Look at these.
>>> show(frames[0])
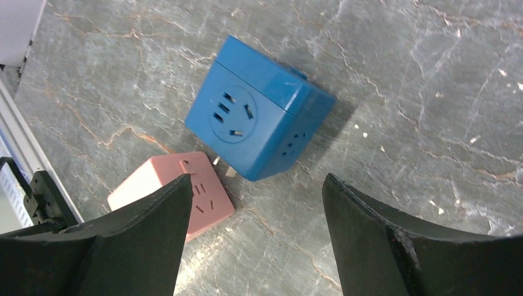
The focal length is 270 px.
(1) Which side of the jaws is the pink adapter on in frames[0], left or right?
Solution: left
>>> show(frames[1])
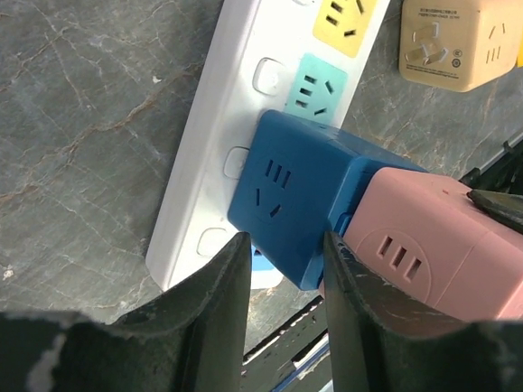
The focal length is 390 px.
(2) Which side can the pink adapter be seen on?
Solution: right
